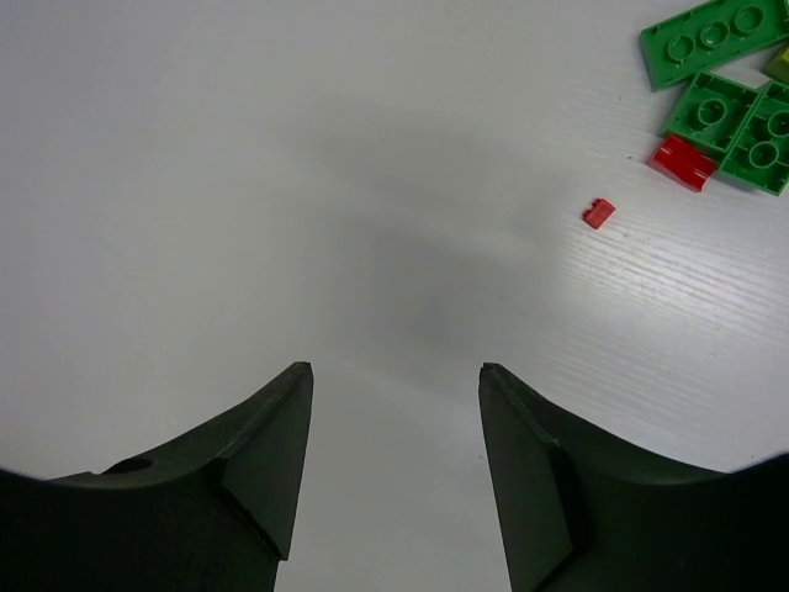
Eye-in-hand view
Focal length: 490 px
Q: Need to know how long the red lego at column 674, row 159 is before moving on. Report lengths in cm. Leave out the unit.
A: 3.1
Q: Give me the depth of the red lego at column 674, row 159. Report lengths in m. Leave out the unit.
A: 0.259
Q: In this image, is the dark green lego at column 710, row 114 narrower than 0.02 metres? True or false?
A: False
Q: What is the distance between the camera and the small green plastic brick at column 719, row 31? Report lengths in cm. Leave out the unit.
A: 24.7
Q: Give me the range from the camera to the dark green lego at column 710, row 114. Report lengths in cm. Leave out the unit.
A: 24.9
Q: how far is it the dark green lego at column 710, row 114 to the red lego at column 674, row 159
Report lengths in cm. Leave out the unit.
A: 2.7
